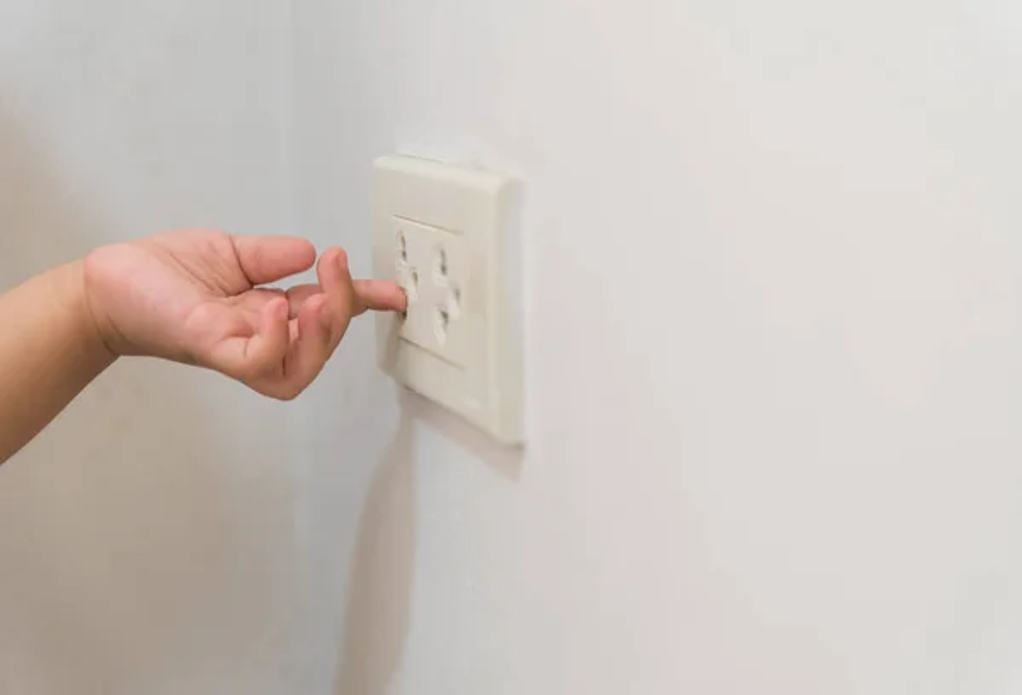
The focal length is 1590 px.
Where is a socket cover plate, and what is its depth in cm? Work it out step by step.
Location: (452, 288)
Edges: (421, 159), (496, 438)
Span in pixels = sqrt((496 - 421)^2 + (438 - 159)^2) = 289 px
Physical span: about 13.0 cm
Distance = focal length * physical span / span in pixels = 1590 * 13.0 / 289 = 71.5 cm
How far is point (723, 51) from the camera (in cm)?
56.0
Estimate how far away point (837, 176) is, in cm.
52.7
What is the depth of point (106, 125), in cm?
89.7
